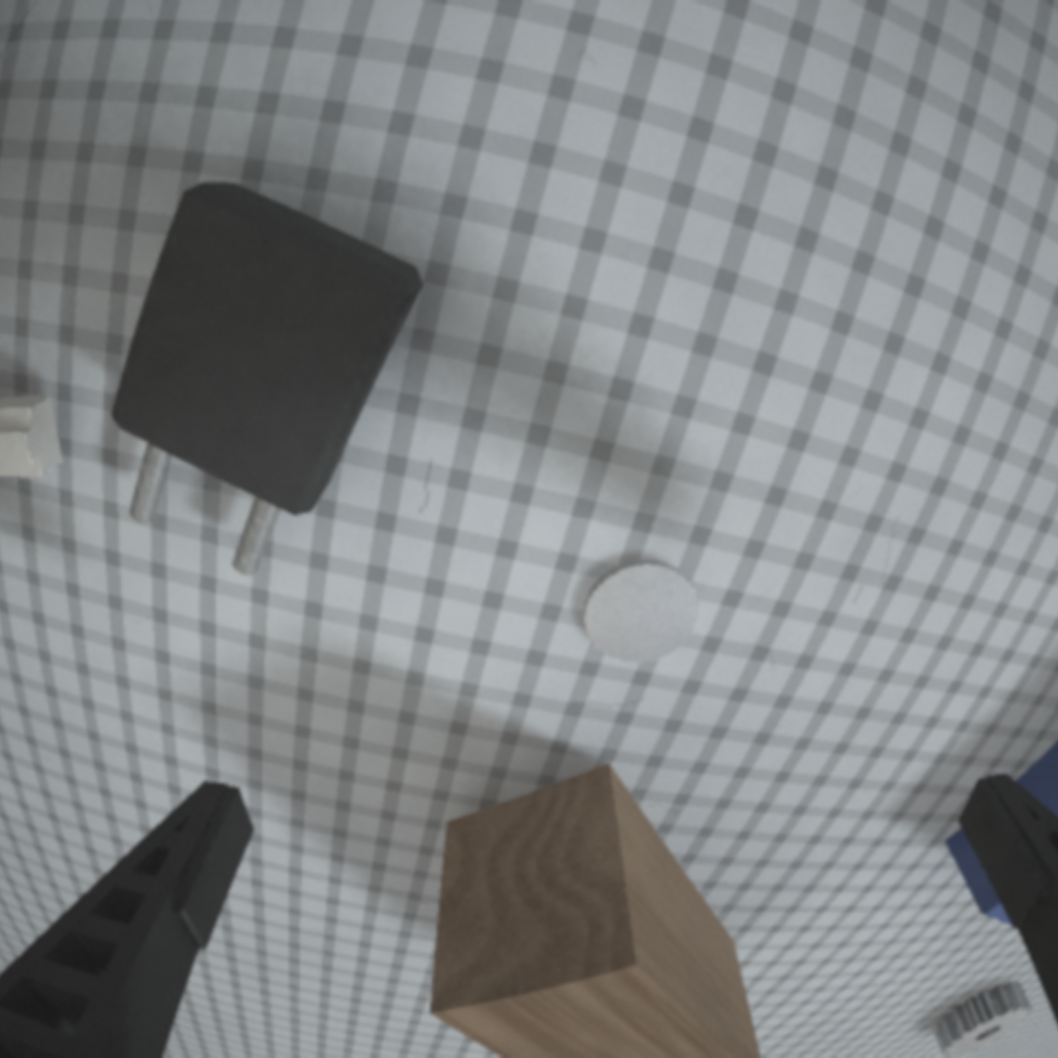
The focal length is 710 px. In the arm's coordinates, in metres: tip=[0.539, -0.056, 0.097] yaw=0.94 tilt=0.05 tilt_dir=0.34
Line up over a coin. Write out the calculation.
Coin: at (640, 611)
Where the gripper would land: (599, 660)
Gap right in the image ≈ 0.007 m
Gap up in the image ≈ 0.011 m
Image right, in the arm's axes = (cos(yaw), sin(yaw)) = (cos(0.94), sin(0.94)) = (0.590, 0.808)
Image up, in the arm's axes = (-sin(yaw), cos(yaw)) = (-0.808, 0.590)
Move = gap right · image right + gap up · image up = 0.007 · (0.590, 0.808) + 0.011 · (-0.808, 0.590) = (-0.005, 0.012) m
Goal = tip + move = (0.539, -0.056) + (-0.005, 0.012) = (0.534, -0.044) m
Distance to move = √((-0.005)² + 0.012²) = 0.013 m
Lined up before moving (within 0.02 m)? 0.013 < 0.02, so yes
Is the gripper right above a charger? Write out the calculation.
Charger: at (256, 353)
Where the gripper would land: (599, 660)
Gap right in the image ≈ -0.046 m
Gap up in the image ≈ 0.058 m
Image right, in the arm's axes = (cos(yaw), sin(yaw)) = (cos(0.94), sin(0.94)) = (0.590, 0.808)
Image up, in the arm's axes = (-sin(yaw), cos(yaw)) = (-0.808, 0.590)
Move = gap right · image right + gap up · image up = -0.046 · (0.590, 0.808) + 0.058 · (-0.808, 0.590) = (-0.074, -0.003) m
Goal = tip + move = (0.539, -0.056) + (-0.074, -0.003) = (0.465, -0.059) m
Distance to move = √((-0.074)² + (-0.003)²) = 0.074 m
Lined up (within 0.02 m)? 0.074 ≥ 0.02, so no
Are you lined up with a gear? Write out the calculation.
Gear: at (979, 1017)
Where the gripper would land: (599, 660)
Gap right in the image ≈ 0.168 m
Gap up in the image ≈ -0.192 m
Image right, in the arm's axes = (cos(yaw), sin(yaw)) = (cos(0.94), sin(0.94)) = (0.590, 0.808)
Image up, in the arm's axes = (-sin(yaw), cos(yaw)) = (-0.808, 0.590)
Move = gap right · image right + gap up · image up = 0.168 · (0.590, 0.808) + (-0.192) · (-0.808, 0.590) = (0.254, 0.022) m
Goal = tip + move = (0.539, -0.056) + (0.254, 0.022) = (0.793, -0.034) m
Distance to move = √(0.254² + 0.022²) = 0.255 m
Lined up (within 0.02 m)? 0.255 ≥ 0.02, so no
